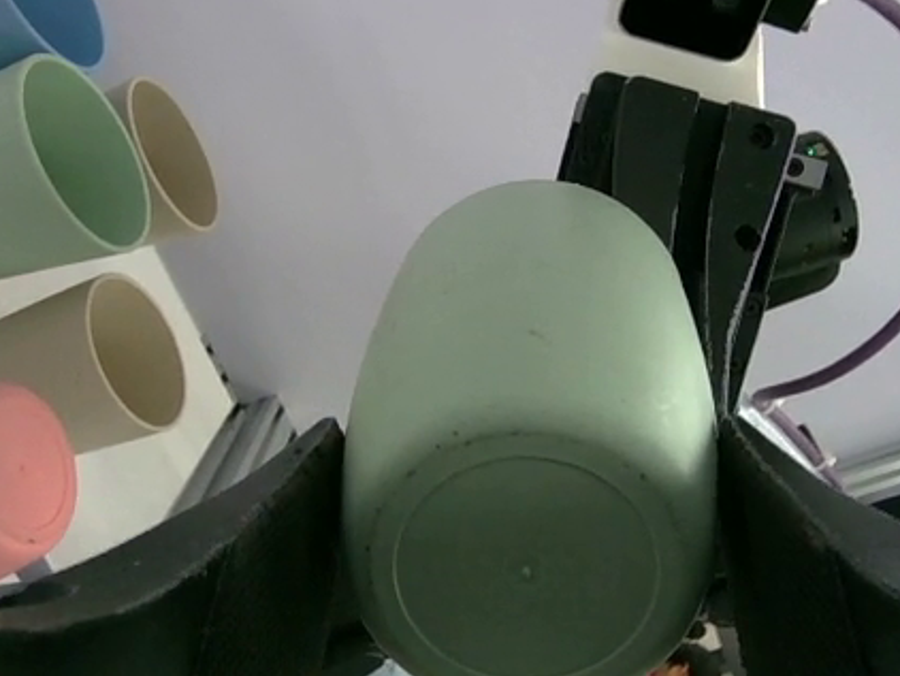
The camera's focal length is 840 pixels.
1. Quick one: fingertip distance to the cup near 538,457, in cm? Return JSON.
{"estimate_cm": 4.3}
